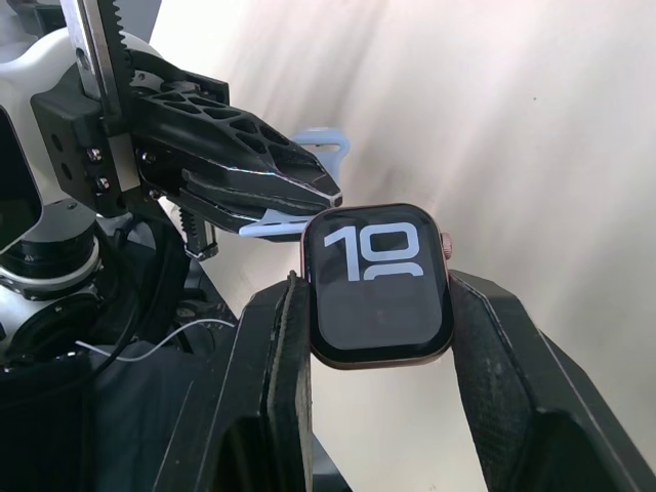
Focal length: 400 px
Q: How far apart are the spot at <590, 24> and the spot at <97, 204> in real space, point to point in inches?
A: They're about 7.1 in apart.
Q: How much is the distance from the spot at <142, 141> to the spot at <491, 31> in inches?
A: It's about 5.8 in.
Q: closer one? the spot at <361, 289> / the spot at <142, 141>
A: The spot at <361, 289> is closest.
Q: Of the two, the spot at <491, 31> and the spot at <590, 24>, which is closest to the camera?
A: I'd say the spot at <590, 24>.
